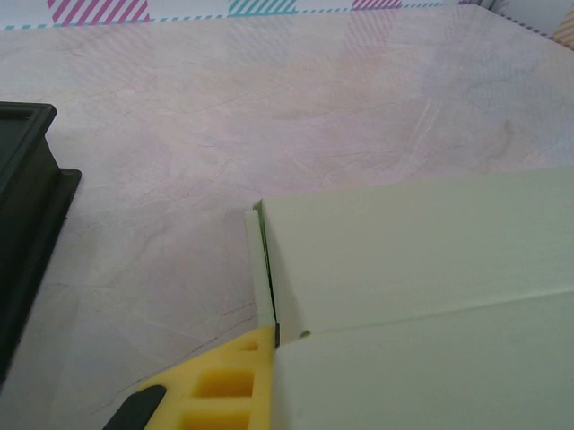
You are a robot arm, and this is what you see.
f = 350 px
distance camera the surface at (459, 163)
24.1 cm
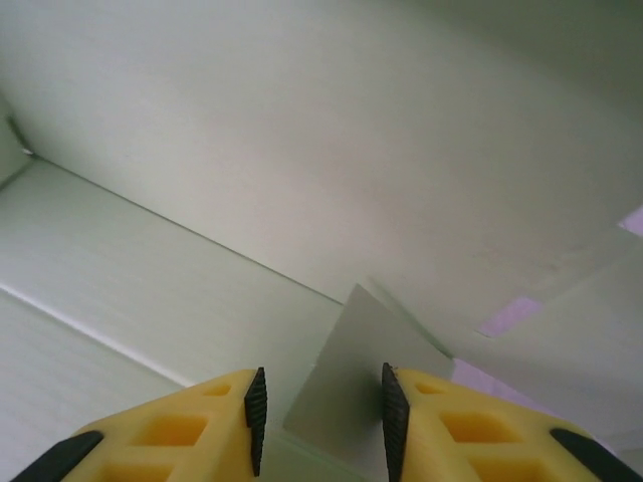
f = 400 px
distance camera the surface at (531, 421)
6.5 cm
